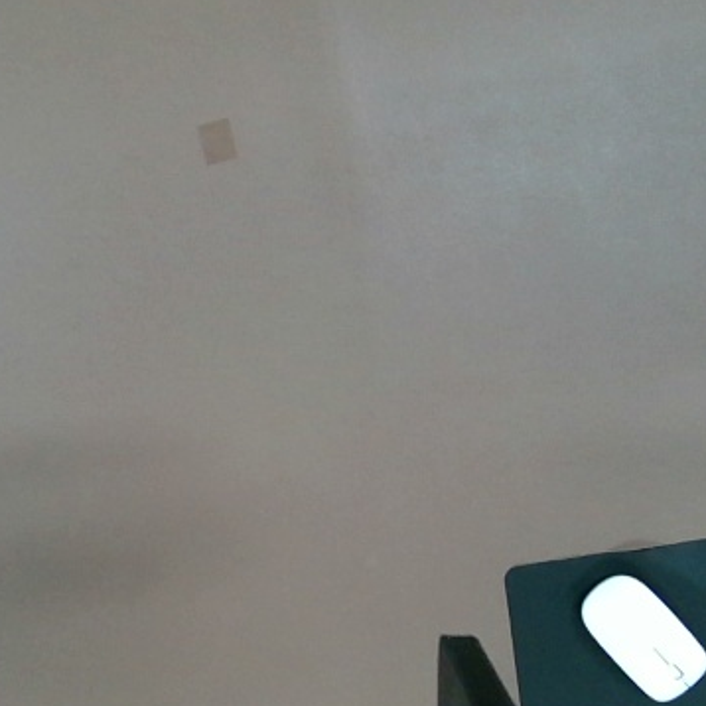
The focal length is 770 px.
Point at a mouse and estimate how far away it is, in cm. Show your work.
Pixel: (645, 639)
Opposite edges: (598, 586), (689, 687)
Size in the image = √((689 - 598)² + (687 - 586)²) = 136 px
Actual size ≈ 10.7 cm
Depth = focal length · actual size / size in the image = 770 · 10.7 / 136 = 60.6 cm
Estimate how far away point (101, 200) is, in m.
0.57
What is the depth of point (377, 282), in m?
0.58
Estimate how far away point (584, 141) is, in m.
0.56
